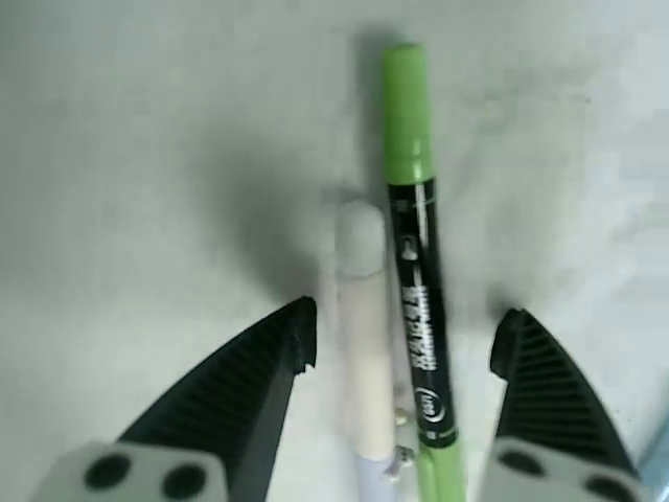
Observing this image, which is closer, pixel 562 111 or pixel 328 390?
pixel 562 111

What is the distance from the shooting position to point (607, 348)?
143mm

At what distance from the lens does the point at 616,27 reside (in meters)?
0.102

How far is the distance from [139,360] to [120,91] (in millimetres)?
86

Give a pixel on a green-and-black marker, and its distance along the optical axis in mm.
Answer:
(416, 261), 126 mm

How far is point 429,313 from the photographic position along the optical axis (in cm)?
13.2

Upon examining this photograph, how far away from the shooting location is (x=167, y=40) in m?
0.111

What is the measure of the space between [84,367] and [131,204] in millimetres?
65

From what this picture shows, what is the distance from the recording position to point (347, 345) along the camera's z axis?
14.0 centimetres

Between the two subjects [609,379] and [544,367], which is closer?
[544,367]

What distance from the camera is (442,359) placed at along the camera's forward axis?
0.139m

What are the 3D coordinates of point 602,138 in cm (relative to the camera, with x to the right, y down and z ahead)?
(6.2, -2.7, 11.3)

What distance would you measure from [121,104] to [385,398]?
111 millimetres

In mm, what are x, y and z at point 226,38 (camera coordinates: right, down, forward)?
(-28, -50, 111)

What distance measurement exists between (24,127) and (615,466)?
152 millimetres

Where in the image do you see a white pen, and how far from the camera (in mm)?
[361, 315], 134 mm

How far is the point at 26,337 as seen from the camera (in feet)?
0.502

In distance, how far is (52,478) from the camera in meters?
0.074
